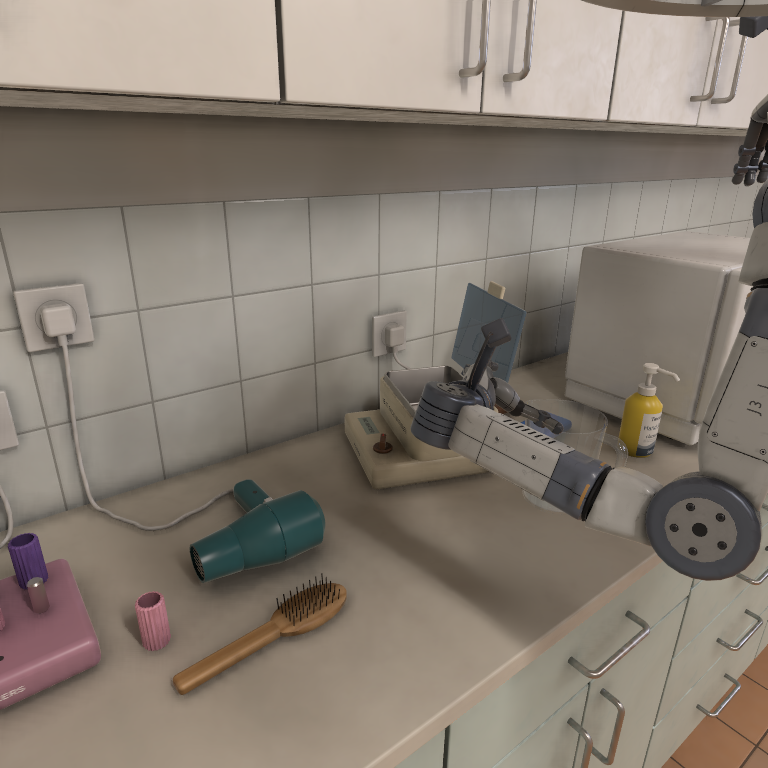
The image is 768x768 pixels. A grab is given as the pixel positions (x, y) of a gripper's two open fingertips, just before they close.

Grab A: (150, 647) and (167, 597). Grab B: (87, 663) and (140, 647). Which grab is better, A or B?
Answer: A

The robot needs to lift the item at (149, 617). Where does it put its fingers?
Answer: [[128, 630], [177, 614]]

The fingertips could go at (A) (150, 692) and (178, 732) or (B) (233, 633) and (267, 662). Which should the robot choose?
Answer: B

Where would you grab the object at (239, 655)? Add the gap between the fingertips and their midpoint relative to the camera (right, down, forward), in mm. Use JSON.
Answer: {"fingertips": [[257, 621], [281, 649]], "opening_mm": 53, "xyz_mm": [-131, 286, 652]}

